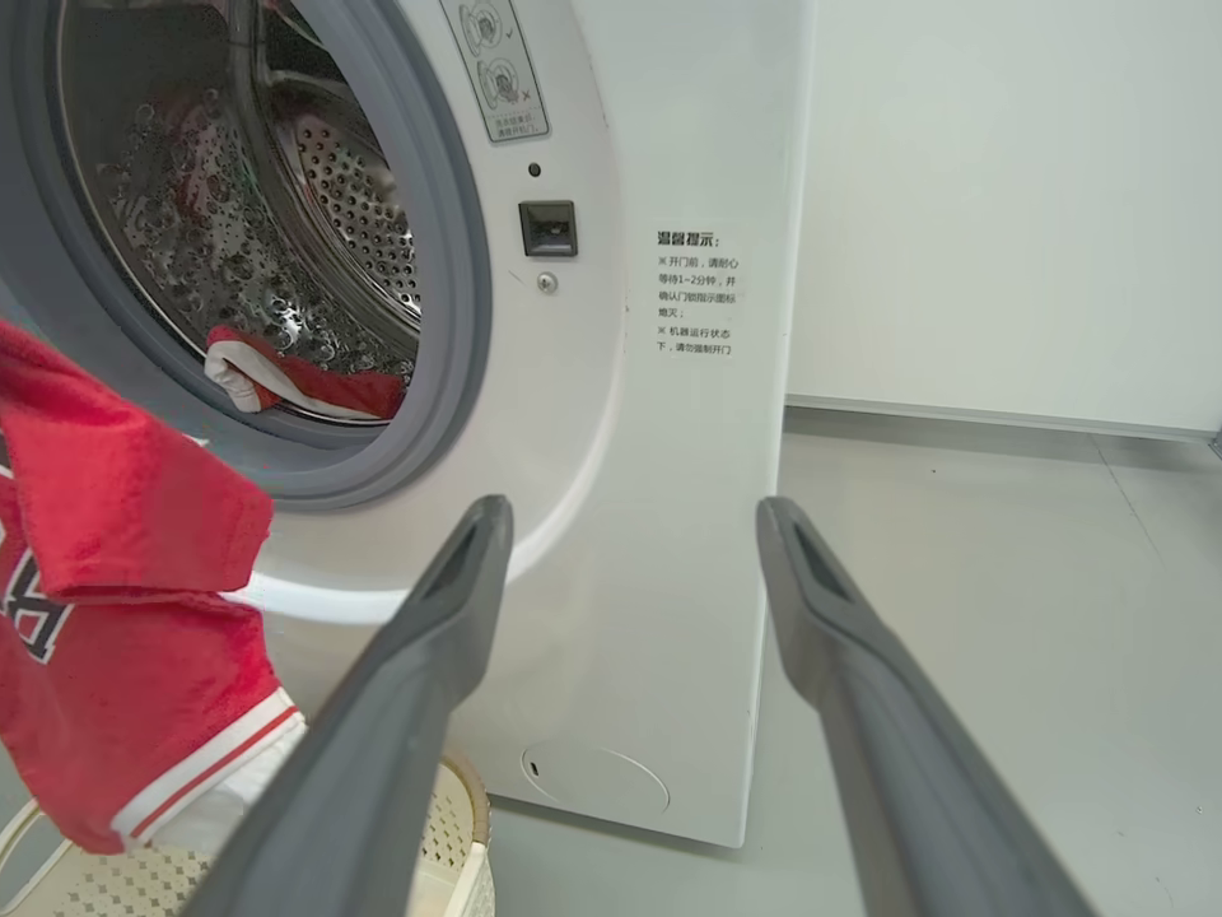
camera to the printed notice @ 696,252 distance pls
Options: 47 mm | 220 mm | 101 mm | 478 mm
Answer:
220 mm
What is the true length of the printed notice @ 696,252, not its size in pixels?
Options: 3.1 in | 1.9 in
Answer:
1.9 in
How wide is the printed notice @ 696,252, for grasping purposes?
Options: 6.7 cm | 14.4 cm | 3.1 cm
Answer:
3.1 cm
